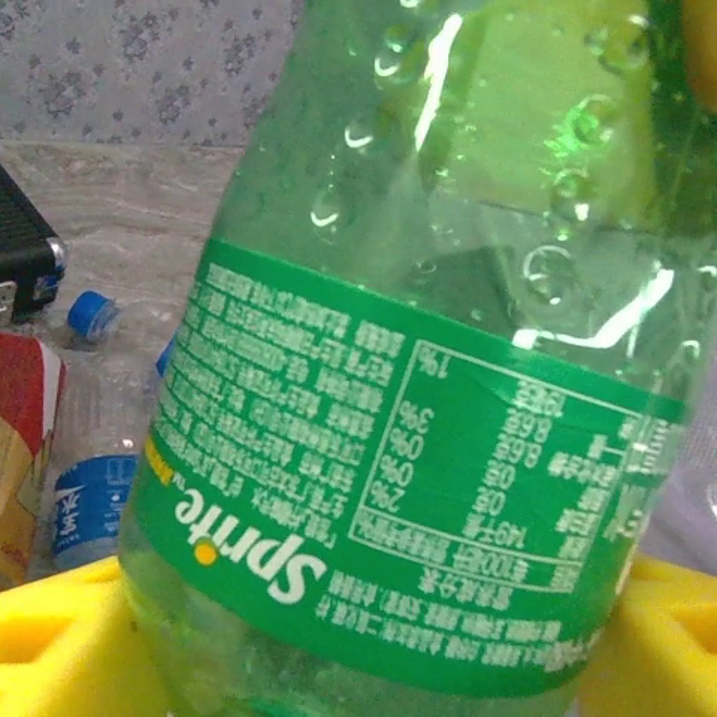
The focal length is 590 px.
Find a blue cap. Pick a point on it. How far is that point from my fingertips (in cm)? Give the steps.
Where the fingertips would meet: pixel (368, 579), depth ≈ 9.3 cm
Blue cap: pixel (91, 312), depth ≈ 40.0 cm
Ahead = object depth - fingertip depth = 40.0 - 9.3 = 30.7 cm
Right of the fingertips ≈ -18.5 cm
Down from the fingertips ≈ -6.7 cm
Total distance = √(ahead² + right² + down²) = √(30.7² + (-18.5)² + (-6.7)²) = 36.5 cm
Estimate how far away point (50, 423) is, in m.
0.311
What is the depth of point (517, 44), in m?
0.055
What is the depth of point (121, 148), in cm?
57.8
